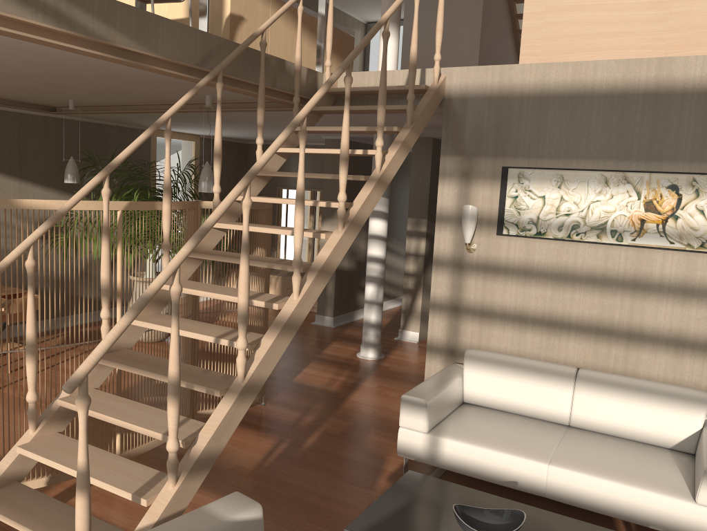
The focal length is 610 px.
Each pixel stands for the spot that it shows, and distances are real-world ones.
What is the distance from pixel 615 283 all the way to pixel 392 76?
224cm

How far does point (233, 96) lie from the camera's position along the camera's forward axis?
5.06 m

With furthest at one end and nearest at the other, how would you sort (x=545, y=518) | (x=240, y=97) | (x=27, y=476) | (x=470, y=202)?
(x=240, y=97) > (x=470, y=202) > (x=27, y=476) > (x=545, y=518)

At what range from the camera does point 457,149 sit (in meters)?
4.52

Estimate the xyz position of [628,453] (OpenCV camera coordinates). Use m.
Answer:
(1.54, 1.05, 3.42)

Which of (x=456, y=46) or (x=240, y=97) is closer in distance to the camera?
(x=240, y=97)

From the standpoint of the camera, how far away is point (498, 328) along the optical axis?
449 cm

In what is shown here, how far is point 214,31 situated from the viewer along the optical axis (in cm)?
554

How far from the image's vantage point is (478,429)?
144 inches

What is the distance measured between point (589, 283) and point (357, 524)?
2360 mm

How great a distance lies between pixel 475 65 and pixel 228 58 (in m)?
5.03

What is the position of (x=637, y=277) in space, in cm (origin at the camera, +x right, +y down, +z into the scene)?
(186, 8, 400)

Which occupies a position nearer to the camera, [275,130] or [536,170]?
[536,170]

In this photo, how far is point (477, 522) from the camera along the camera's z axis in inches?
108

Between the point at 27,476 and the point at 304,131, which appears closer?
the point at 304,131

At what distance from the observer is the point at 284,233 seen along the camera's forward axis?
11.7 ft

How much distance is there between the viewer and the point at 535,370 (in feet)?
12.9

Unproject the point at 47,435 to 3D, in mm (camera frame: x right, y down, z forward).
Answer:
(-1496, 833, 2998)

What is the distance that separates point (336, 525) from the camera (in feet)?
10.7

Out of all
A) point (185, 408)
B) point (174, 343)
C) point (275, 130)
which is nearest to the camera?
point (174, 343)

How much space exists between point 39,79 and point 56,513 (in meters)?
3.45

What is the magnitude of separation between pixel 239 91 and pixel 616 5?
2.61 m

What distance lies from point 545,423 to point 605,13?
108 inches
